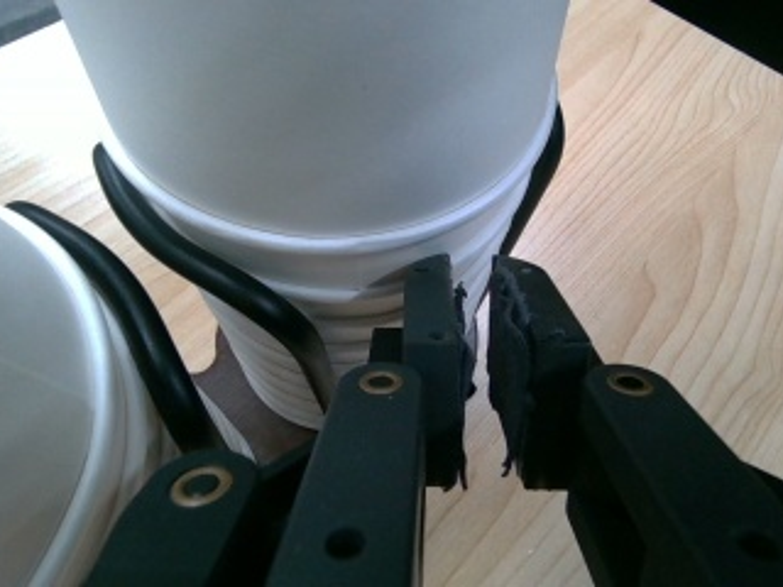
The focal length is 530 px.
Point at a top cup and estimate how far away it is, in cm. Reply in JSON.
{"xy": [333, 116], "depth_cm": 7.3}
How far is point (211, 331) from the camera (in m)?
0.228
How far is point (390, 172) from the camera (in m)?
0.084
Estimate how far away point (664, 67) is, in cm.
33.9
